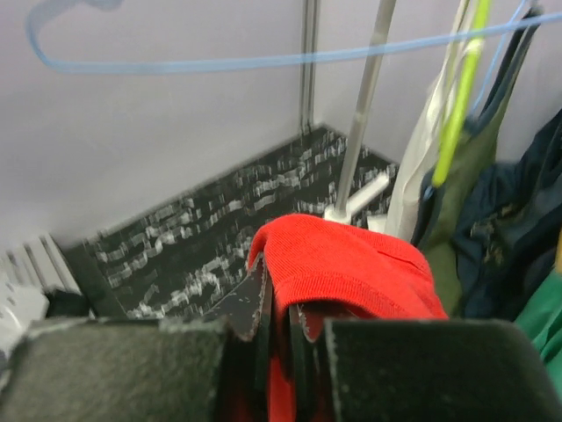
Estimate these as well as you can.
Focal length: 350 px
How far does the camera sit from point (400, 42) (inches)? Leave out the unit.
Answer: 28.1
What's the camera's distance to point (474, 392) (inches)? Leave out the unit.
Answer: 1.2
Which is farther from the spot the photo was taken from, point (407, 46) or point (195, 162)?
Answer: point (195, 162)
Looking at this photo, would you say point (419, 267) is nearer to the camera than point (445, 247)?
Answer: yes
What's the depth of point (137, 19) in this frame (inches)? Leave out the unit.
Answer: 23.8
